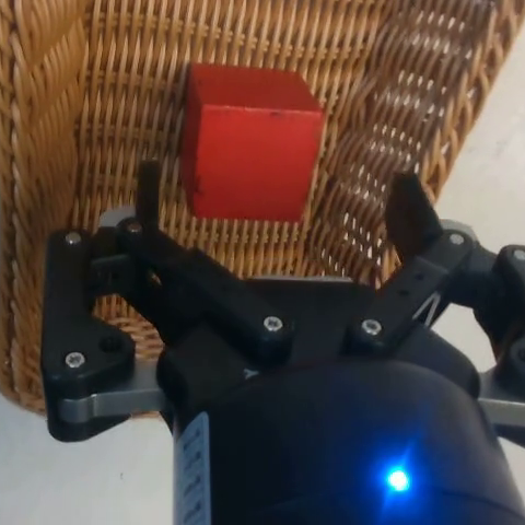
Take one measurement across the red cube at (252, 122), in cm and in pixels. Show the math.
Real size ≈ 6.6 cm
Edges: (245, 219), (257, 69)
Apparent size = √((257 - 245)² + (219 - 69)²) = 150 px
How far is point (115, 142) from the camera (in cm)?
31.4
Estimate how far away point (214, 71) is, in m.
0.286
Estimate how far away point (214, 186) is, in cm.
27.1
